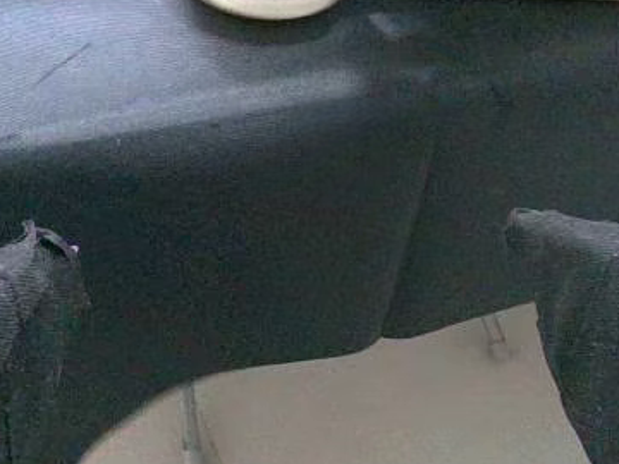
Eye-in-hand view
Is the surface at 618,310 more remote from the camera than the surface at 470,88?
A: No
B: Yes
A: No

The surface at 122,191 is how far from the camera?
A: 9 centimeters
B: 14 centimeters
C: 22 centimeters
C: 22 centimeters

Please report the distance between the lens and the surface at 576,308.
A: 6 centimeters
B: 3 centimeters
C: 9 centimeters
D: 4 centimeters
C: 9 centimeters

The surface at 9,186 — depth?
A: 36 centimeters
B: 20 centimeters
B: 20 centimeters

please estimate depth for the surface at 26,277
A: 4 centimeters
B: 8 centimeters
B: 8 centimeters

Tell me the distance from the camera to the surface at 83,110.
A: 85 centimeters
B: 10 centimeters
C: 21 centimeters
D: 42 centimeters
C: 21 centimeters

